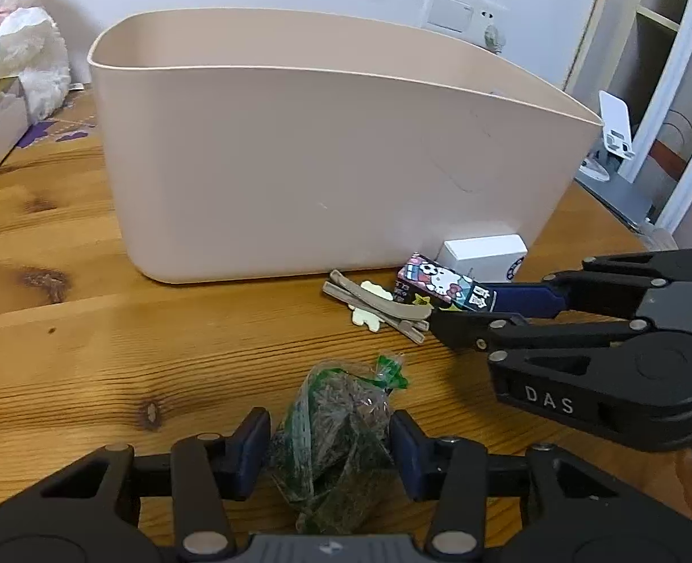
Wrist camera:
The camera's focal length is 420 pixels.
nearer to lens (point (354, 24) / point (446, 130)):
point (446, 130)
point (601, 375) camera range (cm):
11.5
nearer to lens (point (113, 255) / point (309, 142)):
point (309, 142)
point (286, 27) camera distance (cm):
29.5
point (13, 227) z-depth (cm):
22.1
